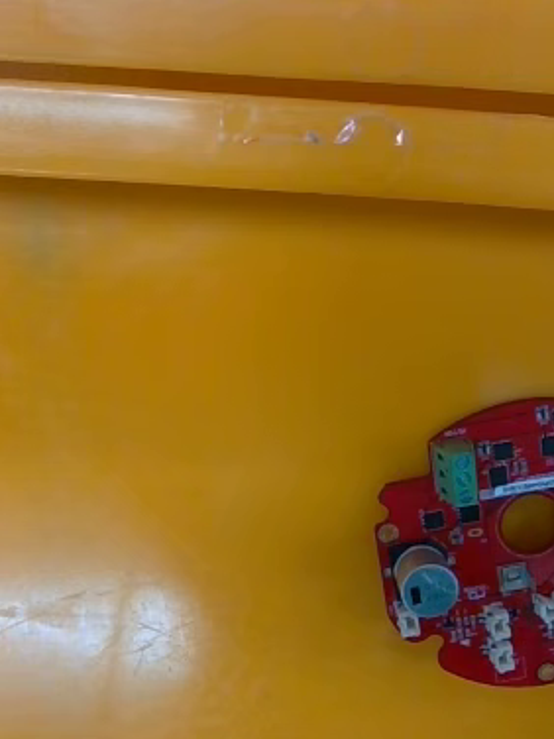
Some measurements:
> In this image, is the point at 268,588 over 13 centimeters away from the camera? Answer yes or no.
yes
